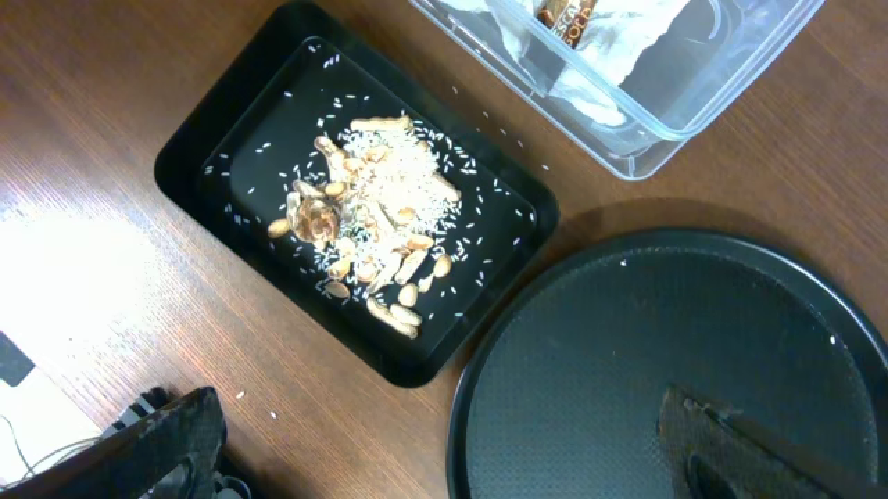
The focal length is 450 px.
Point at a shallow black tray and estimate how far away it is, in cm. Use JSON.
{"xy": [264, 106], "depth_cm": 38.0}
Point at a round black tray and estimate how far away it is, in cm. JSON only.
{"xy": [683, 307], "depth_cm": 37.0}
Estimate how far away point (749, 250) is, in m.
0.357
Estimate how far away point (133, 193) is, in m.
0.383
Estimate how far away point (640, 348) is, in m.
0.370
